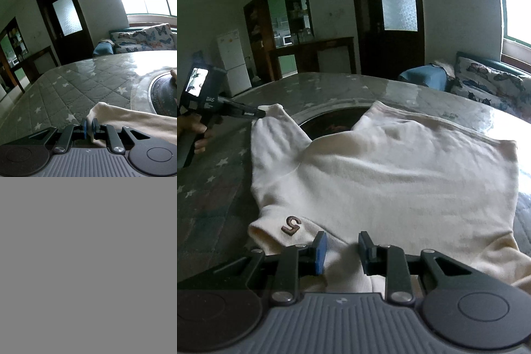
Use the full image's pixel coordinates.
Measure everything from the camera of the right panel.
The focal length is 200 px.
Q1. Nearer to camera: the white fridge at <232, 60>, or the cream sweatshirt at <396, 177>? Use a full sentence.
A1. Between the white fridge at <232, 60> and the cream sweatshirt at <396, 177>, the one that comes first in depth is the cream sweatshirt.

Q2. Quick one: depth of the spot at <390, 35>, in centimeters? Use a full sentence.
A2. In this image, the depth of the spot at <390, 35> is roughly 203.8 centimeters.

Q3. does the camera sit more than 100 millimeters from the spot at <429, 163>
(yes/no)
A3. yes

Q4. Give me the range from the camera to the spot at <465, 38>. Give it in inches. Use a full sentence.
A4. The spot at <465, 38> lies at roughly 53.1 inches from the camera.

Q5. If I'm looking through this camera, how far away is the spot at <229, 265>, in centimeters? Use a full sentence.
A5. Relative to the camera, the spot at <229, 265> sits at a depth of 6.6 centimeters.

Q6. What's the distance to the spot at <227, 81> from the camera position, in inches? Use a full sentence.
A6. Seen from the camera, the spot at <227, 81> lies at a depth of 126.9 inches.

